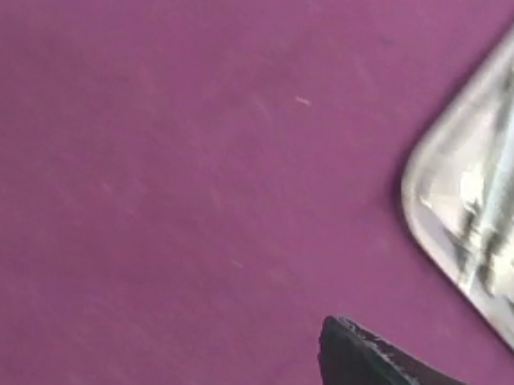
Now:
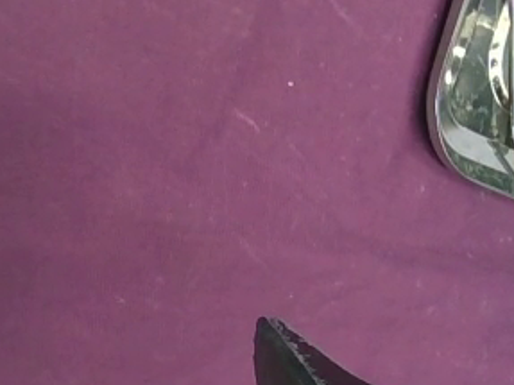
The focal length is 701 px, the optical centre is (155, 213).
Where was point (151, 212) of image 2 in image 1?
[157, 262]
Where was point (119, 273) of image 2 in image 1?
[129, 309]
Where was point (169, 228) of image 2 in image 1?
[172, 276]
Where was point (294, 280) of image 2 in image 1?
[280, 328]
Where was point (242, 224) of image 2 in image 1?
[234, 278]
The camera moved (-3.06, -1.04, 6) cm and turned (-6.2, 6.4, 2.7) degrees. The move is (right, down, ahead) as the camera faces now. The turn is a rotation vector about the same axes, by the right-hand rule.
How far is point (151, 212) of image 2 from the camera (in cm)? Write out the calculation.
In image 1: (157, 262)
Lens distortion: small
Corrected for the turn = (157, 262) rotated by (6.2, -6.4, -2.7) degrees = (79, 188)
Shift in x = 79 − 151 = -72 px
Pixels from centre = 79 − 155 = -76 px
Depth = (focal length × move right − pixels from centre × move ahead) / shift = (701 × (-3.06) − (-76) × 6) / (-72) = (-2145.06 − (-456)) / (-72) = -1689.06 / (-72) = 23.5 cm
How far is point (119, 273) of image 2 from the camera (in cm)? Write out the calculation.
In image 1: (129, 309)
Lens distortion: small
Corrected for the turn = (129, 309) rotated by (6.2, -6.4, -2.7) degrees = (53, 236)
Shift in x = 53 − 119 = -66 px
Pixels from centre = 53 − 155 = -102 px
Depth = (focal length × move right − pixels from centre × move ahead) / shift = (701 × (-3.06) − (-102) × 6) / (-66) = (-2145.06 − (-612)) / (-66) = -1533.06 / (-66) = 23.2 cm
